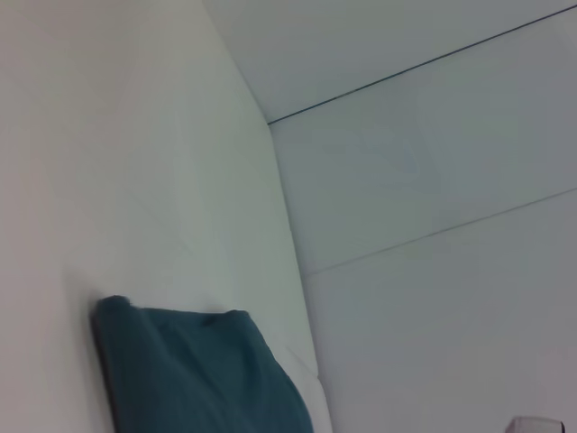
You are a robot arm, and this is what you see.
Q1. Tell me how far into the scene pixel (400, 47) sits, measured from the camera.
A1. 43.5 inches.

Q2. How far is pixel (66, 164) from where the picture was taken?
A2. 14.3 inches.

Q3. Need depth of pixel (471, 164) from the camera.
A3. 39.8 inches.

